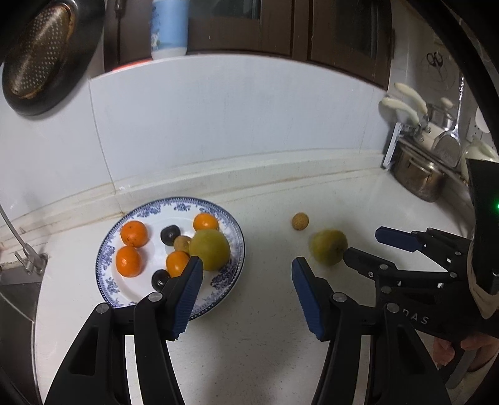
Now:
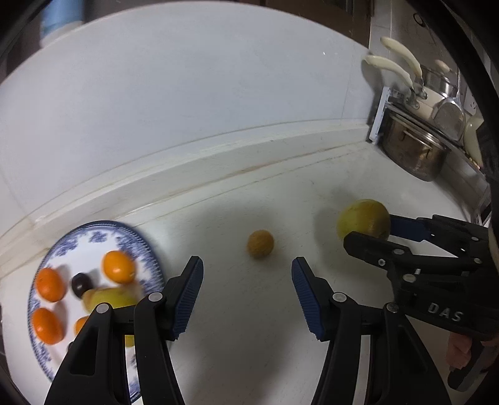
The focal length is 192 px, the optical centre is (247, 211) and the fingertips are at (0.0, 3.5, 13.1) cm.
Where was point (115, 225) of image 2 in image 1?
[198, 201]
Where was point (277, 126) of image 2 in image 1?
[313, 151]
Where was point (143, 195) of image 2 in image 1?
[218, 185]
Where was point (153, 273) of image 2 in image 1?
[232, 230]
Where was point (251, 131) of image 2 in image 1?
[295, 153]
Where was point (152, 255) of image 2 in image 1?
[232, 220]
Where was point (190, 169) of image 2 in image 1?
[253, 173]
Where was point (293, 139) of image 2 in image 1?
[323, 161]
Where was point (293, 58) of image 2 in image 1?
[328, 102]
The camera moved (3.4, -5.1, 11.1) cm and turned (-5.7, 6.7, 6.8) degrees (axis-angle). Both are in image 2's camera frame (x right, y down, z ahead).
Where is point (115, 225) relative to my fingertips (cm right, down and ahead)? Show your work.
Match in image 1: (198, 201)
Lens distortion: too large to triangulate
Depth by eye ≈ 18.4 cm
Right of the camera ≈ -15.2 cm
Down from the camera ≈ 1.7 cm
Offset = (right, down, depth) − fingertips = (-15.2, 1.7, 18.4) − (0.0, 3.5, 13.1) = (-15.2, -1.8, 5.3) cm
Would the fingertips close on that exact spot? no
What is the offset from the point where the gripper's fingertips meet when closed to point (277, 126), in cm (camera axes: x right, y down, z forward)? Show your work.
Match in image 1: (313, 151)
Lens distortion: small
Corrected for the turn = (313, 151) rotated by (5.7, -6.7, -6.8) degrees = (282, 125)
Shift in x = 282 − 277 = 5 px, too small to triangulate
Depth by eye ≈ 27.2 cm
Right of the camera ≈ 4.6 cm
Down from the camera ≈ -13.1 cm
Offset = (right, down, depth) − fingertips = (4.6, -13.1, 27.2) − (0.0, 3.5, 13.1) = (4.6, -16.6, 14.1) cm
Would the fingertips close on that exact spot? no
